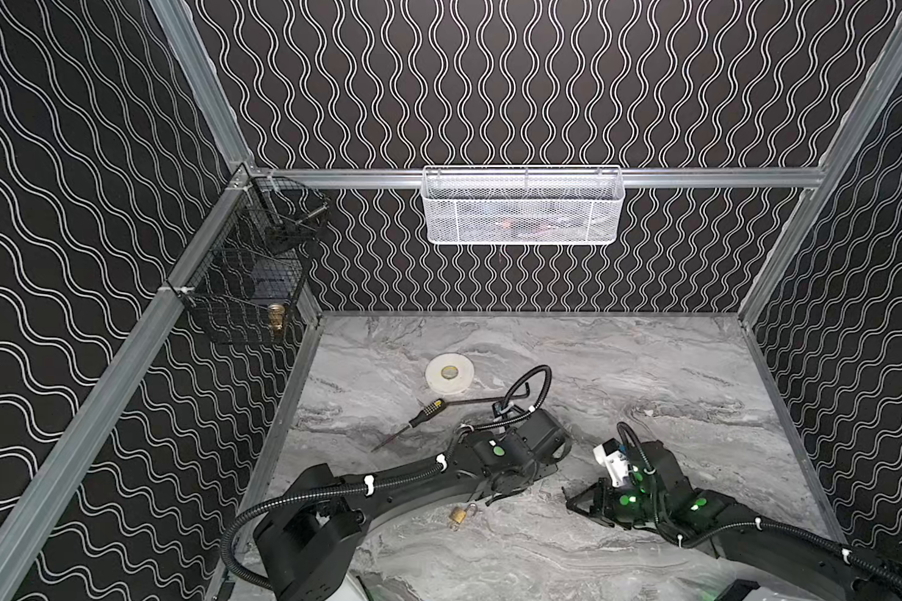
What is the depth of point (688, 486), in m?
0.675
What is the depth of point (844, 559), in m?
0.471
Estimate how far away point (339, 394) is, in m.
1.070
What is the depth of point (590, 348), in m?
1.163
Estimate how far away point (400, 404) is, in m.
1.048
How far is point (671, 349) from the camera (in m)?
1.154
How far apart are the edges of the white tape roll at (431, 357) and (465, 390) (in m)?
0.120
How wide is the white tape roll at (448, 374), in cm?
11.5
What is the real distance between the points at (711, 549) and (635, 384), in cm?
51.6
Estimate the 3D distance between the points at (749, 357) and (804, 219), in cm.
33.4
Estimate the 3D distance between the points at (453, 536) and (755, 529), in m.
0.524
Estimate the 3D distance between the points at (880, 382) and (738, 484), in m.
0.310
